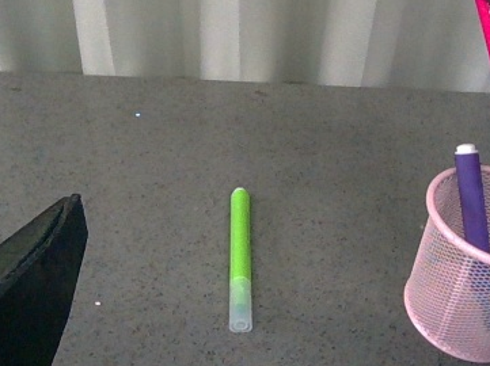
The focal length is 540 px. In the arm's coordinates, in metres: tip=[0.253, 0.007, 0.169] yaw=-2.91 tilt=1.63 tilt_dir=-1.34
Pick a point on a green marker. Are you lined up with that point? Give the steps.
Green marker: pixel (239, 266)
Going straight down, the gripper lands: below the image
Gap right in the image ≈ -0.009 m
Gap up in the image ≈ 0.227 m
Image right, in the arm's axes = (cos(yaw), sin(yaw)) = (cos(-2.91), sin(-2.91)) = (-0.973, -0.230)
Image up, in the arm's axes = (-sin(yaw), cos(yaw)) = (0.230, -0.973)
Move = gap right × image right + gap up × image up = -0.009 × (-0.973, -0.230) + 0.227 × (0.230, -0.973) = (0.061, -0.219) m
Goal = tip + move = (0.253, 0.007) + (0.061, -0.219) = (0.314, -0.212) m
Length of the move = √(0.061² + (-0.219)²) = 0.227 m
Lined up (within 0.02 m)? 0.227 ≥ 0.02, so no
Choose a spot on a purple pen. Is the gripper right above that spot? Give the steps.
Purple pen: pixel (468, 168)
Going straight down, the gripper lands: below the image
Gap right in the image ≈ 0.139 m
Gap up in the image ≈ 0.213 m
Image right, in the arm's axes = (cos(yaw), sin(yaw)) = (cos(-2.91), sin(-2.91)) = (-0.973, -0.230)
Image up, in the arm's axes = (-sin(yaw), cos(yaw)) = (0.230, -0.973)
Move = gap right × image right + gap up × image up = 0.139 × (-0.973, -0.230) + 0.213 × (0.230, -0.973) = (-0.086, -0.239) m
Goal = tip + move = (0.253, 0.007) + (-0.086, -0.239) = (0.167, -0.232) m
Length of the move = √((-0.086)² + (-0.239)²) = 0.254 m
Lined up (within 0.02 m)? 0.254 ≥ 0.02, so no
